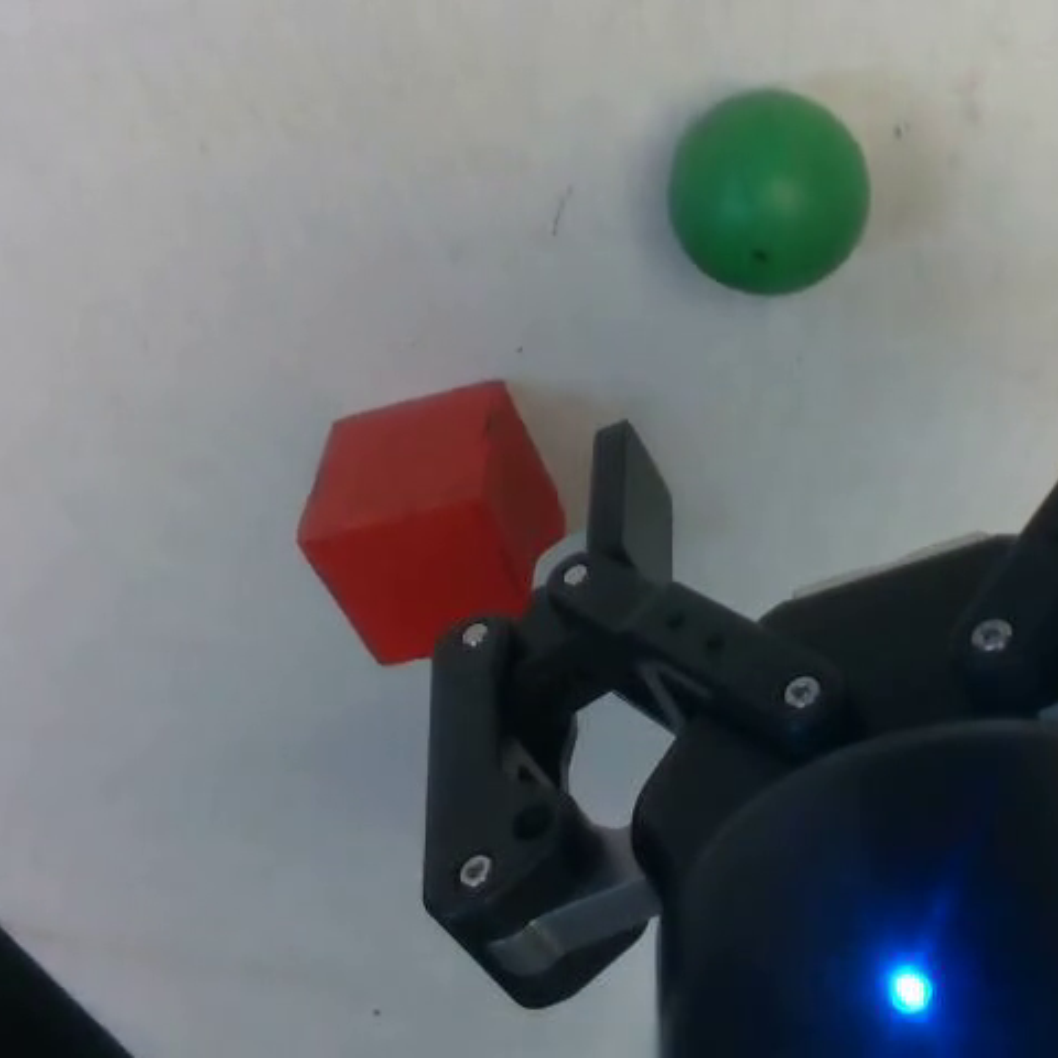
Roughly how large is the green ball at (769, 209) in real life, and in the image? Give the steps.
Physical span ≈ 4.3 cm
Edge pixels: (769, 89), (769, 294)
Apparent span = 294 − 89 = 205 px
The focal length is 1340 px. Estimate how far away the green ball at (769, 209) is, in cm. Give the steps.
Distance from the camera = focal length × physical span ÷ apparent span = 1340 × 4.3 ÷ 205 = 28.1 cm
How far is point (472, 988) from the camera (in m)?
0.562
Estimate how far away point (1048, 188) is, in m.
0.321
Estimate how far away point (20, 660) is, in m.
0.429
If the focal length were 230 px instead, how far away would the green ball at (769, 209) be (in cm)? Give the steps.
Distance from the camera = focal length × physical span ÷ apparent span = 230 × 4.3 ÷ 205 = 4.8 cm
